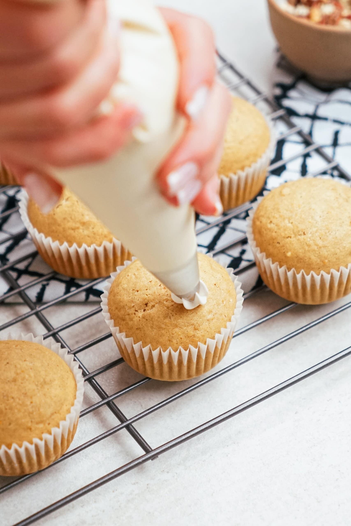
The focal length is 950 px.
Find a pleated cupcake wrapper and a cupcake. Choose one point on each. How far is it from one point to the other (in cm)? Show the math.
Pleated cupcake wrapper: pixel (170, 356), depth ≈ 49.7 cm
Cupcake: pixel (169, 321), depth ≈ 49.5 cm
Difference in the image plane ≈ 1.9 cm
Depth difference = 49.7 - 49.5 = 0.2 cm
Total distance = √(difference in the image plane² + depth difference²) = √(1.9² + 0.2²) = 1.9 cm
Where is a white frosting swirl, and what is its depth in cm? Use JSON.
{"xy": [196, 300], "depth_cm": 48.7}
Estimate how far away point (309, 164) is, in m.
0.628
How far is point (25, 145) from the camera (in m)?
0.319
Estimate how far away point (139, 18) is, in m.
0.323
